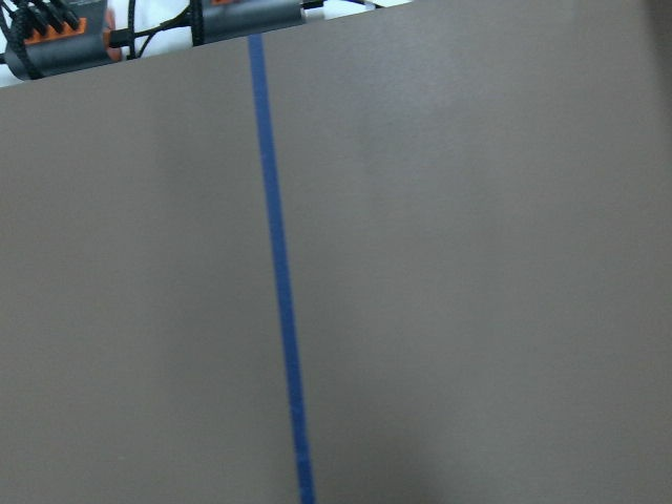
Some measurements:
The range from the camera to point x=487, y=327 is 308 mm.
Measured point to point, point x=615, y=131 and point x=279, y=183 are 218 mm apart.
In camera coordinates, point x=617, y=362 has a depth of 299 mm.
